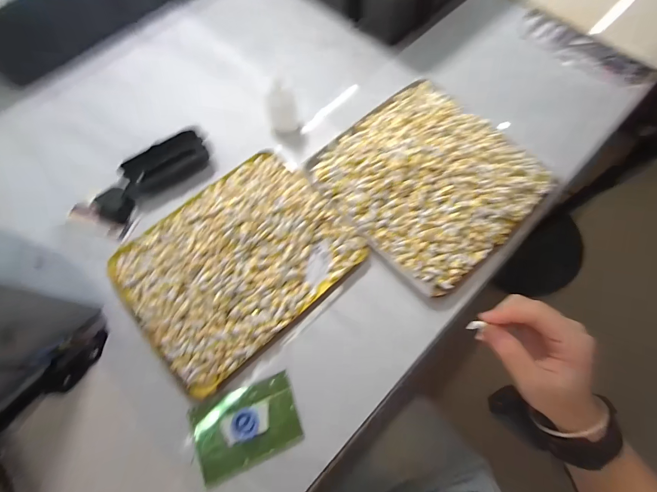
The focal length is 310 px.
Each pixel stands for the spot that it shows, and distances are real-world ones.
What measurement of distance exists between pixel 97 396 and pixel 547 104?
26.63 inches

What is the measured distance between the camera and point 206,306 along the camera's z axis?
331mm

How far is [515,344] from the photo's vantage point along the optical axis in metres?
0.248

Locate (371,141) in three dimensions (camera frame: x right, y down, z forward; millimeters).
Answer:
(56, -134, 398)

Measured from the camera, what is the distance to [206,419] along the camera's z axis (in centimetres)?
31.0

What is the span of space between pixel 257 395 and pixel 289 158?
288 millimetres

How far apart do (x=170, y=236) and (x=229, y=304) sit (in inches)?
4.45

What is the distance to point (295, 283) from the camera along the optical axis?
352 mm

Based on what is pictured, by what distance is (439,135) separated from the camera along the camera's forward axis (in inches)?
15.42

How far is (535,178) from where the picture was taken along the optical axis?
386 mm

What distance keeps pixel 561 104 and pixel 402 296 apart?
36.8 centimetres

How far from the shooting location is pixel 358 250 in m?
0.362

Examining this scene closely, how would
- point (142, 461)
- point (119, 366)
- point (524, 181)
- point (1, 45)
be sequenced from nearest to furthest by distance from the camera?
1. point (142, 461)
2. point (119, 366)
3. point (524, 181)
4. point (1, 45)

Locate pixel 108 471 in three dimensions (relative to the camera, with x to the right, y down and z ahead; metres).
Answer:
(-0.209, 0.216, 0.296)

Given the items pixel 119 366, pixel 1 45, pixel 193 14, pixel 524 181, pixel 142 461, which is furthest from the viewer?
pixel 193 14

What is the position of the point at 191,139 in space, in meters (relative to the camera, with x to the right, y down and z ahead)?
(-0.181, -0.141, 0.418)

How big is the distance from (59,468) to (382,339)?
1.105 ft

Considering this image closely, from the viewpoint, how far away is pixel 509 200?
1.213 ft

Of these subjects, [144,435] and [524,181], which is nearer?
[144,435]

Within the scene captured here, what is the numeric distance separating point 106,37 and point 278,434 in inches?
24.58

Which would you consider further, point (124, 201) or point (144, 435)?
point (124, 201)

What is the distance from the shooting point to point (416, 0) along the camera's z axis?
0.437 metres

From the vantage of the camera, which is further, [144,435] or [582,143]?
[582,143]
